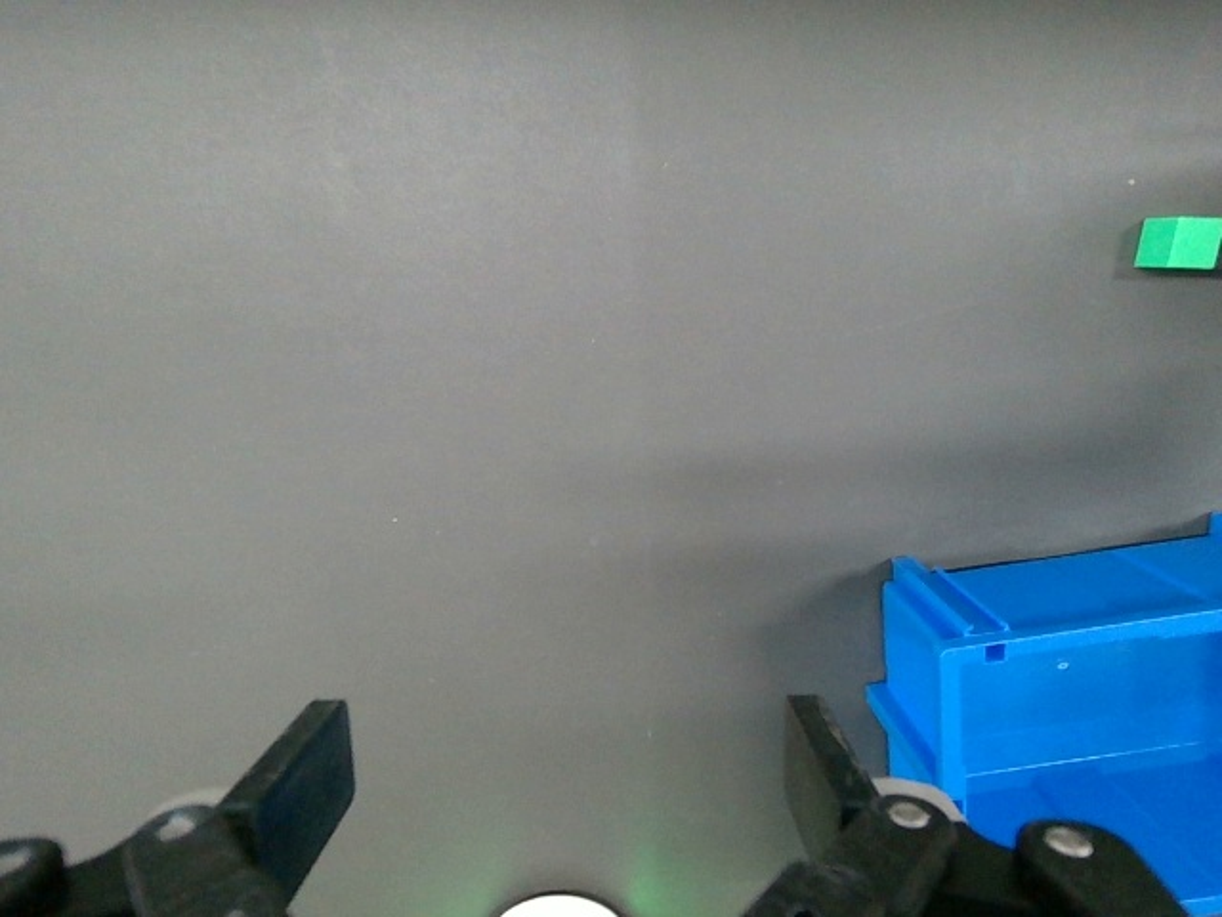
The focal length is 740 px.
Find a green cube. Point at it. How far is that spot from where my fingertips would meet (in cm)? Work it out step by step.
Where the fingertips would meet: at (570, 746), depth: about 16.4 cm
Green cube: at (1175, 243), depth: about 53.2 cm
Ahead = object depth - fingertip depth = 53.2 - 16.4 = 36.8 cm
Right of the fingertips: about 41.5 cm
Down from the fingertips: about -22.4 cm
Straight-line distance = sqrt(ahead^2 + right^2 + down^2) = sqrt(36.8^2 + 41.5^2 + (-22.4)^2) = 59.8 cm
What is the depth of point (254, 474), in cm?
57.8
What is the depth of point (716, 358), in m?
0.567
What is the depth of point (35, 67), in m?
0.501
